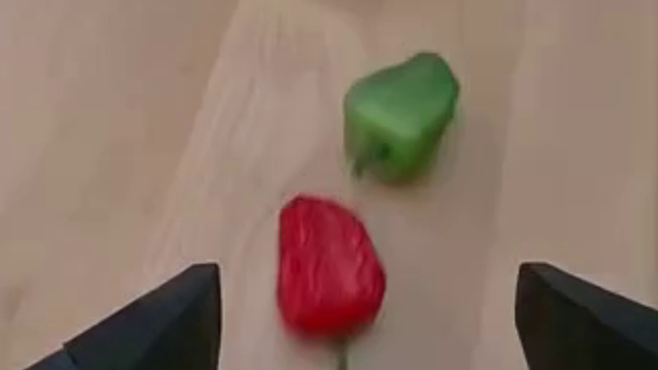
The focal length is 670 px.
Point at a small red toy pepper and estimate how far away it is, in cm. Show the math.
Position in the image: (332, 268)
Edges: (278, 290), (382, 294)
Size in pixels = sqrt((382 - 278)^2 + (294 - 290)^2) = 104 px
True size: about 2.5 cm
Distance from the camera = focal length * true size / size in pixels = 670 * 2.5 / 104 = 16.1 cm
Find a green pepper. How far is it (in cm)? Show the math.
Position in the image: (399, 105)
Edges: (401, 64), (401, 180)
Size in pixels = 180 - 64 = 116 px
True size: about 3.3 cm
Distance from the camera = focal length * true size / size in pixels = 670 * 3.3 / 116 = 19.1 cm
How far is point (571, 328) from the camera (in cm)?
8.8
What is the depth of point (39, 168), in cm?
19.1
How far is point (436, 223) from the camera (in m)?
0.189
